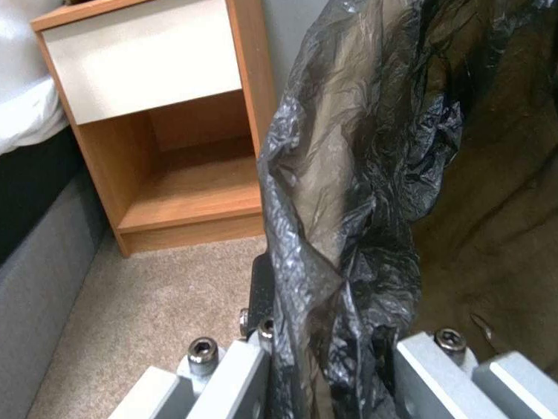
The surface at [220, 143] lies at roughly 98.4 cm from the camera.
Between the surface at [44, 67] and the surface at [158, 223], the more distant from the lens is the surface at [158, 223].
From the viewpoint of this photo, the surface at [269, 30] is 88.0 cm away.
Measured from the camera, the surface at [61, 25] is 61.8 cm away.
The camera sees the surface at [44, 52] at a depth of 64.1 cm.
distance from the surface at [62, 7] to the surface at [44, 52] is roughly 7.4 cm
